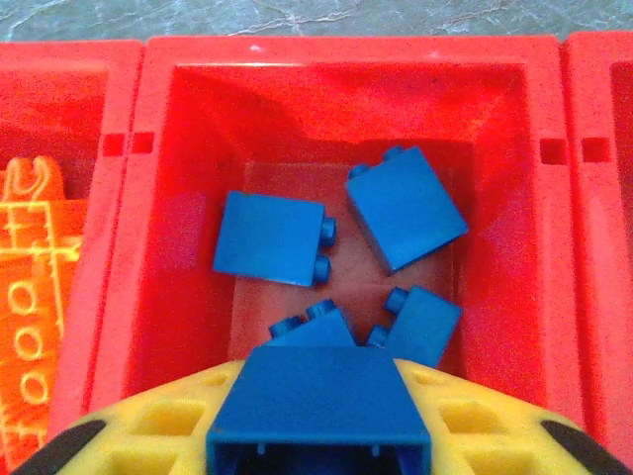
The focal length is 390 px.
Query: For a viewer looking at a mirror reflection of this photo, which item sits on the right-hand side, the blue lego near <407, 215> or the blue brick near <304, 411>?
Result: the blue brick
Query: Were the wrist camera rolled upside down about its lens axis, would the blue lego near <407, 215> show up to the left or right of the blue brick near <304, 411>?
Result: left
Query: Suppose we store range-from-camera for the blue brick near <304, 411> and the blue lego near <407, 215>. Which gets the maximum of the two ranges, the blue brick near <304, 411> or the blue lego near <407, 215>?
Result: the blue lego
